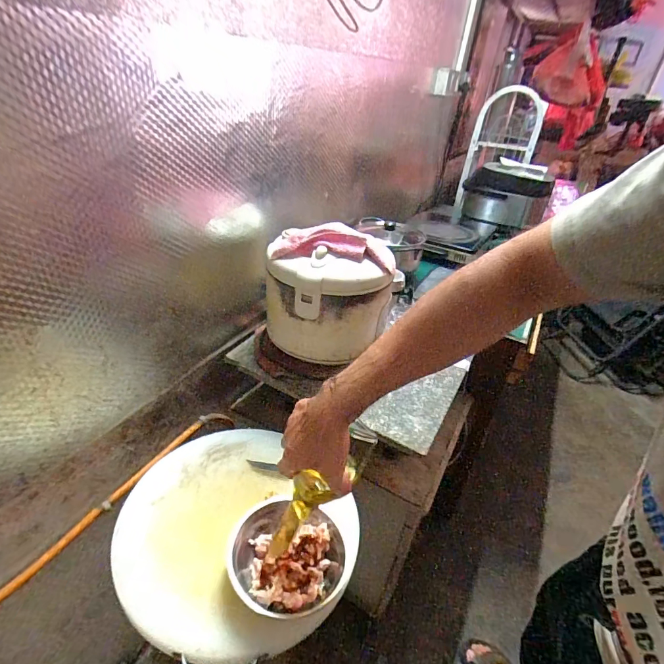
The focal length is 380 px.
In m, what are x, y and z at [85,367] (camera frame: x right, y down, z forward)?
(-0.391, 0.056, 0.608)

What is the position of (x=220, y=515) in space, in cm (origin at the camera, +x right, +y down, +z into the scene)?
(-18.2, 29.8, 62.3)

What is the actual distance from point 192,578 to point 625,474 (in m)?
2.122

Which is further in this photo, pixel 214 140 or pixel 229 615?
pixel 214 140

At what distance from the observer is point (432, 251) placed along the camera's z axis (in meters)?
1.409

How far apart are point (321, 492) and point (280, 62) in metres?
0.826

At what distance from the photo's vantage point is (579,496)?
1726 millimetres

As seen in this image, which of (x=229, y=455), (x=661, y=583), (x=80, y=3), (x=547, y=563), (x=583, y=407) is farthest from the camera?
(x=583, y=407)

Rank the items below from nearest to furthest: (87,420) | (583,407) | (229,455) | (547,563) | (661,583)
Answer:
(661,583) → (87,420) → (229,455) → (547,563) → (583,407)

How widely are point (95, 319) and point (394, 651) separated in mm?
1286

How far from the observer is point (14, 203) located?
45.5cm

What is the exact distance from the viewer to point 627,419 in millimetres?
2193

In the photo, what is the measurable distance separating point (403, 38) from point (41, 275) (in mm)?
1576

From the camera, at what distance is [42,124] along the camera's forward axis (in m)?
0.451

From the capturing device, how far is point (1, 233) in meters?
0.452

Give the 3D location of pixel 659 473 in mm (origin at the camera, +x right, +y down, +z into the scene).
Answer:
(222, 96, 259)

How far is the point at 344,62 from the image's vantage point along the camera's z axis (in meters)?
1.048

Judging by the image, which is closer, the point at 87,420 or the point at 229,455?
the point at 87,420

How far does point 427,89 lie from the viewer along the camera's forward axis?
188.5 centimetres

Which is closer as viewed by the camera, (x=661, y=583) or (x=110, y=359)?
(x=661, y=583)

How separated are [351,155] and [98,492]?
1.142 meters

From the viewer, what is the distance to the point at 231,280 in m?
0.980

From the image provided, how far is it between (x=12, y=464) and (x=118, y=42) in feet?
1.982
